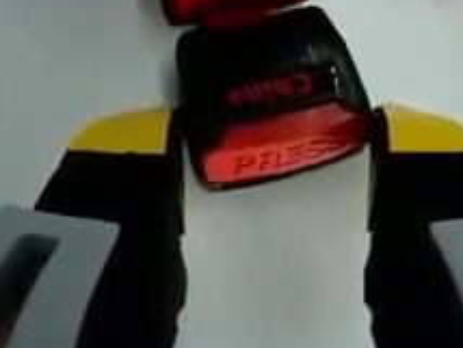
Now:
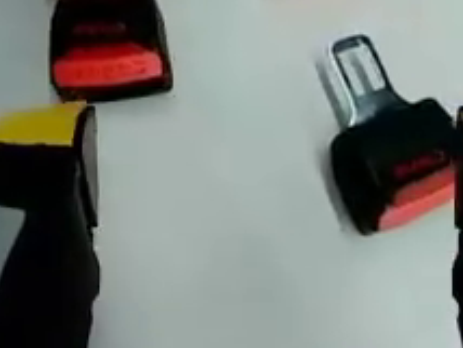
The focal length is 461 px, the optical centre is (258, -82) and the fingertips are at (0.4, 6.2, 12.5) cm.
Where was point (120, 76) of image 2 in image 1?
[312, 156]
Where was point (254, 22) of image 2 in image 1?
[445, 45]
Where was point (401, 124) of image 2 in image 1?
out of view
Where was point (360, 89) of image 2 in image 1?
out of view
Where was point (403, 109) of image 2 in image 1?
out of view
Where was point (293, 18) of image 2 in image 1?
out of view
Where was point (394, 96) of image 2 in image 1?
out of view
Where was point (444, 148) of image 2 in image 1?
out of view
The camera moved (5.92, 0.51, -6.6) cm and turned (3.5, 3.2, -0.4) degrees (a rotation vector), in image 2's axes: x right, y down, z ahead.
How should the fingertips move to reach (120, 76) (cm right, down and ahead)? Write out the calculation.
In image 1: (312, 156)
Lens distortion: too large to triangulate
Depth by eye ≈ 16.8 cm
Right of the camera ≈ -5.5 cm
Down from the camera ≈ 6.2 cm
From the fingertips = (right, down, depth) - fingertips = (-5.5, 6.2, 16.8) - (0.4, 6.2, 12.5) = (-5.9, 0.0, 4.3) cm
Between the fingers? no
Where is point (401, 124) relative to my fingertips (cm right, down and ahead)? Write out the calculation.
In image 1: out of view, so can't triangulate
Depth by eye ≈ 15.8 cm
Right of the camera ≈ 5.5 cm
Down from the camera ≈ 7.9 cm
From the fingertips = (right, down, depth) - fingertips = (5.5, 7.9, 15.8) - (0.4, 6.2, 12.5) = (5.1, 1.7, 3.3) cm
Between the fingers? no
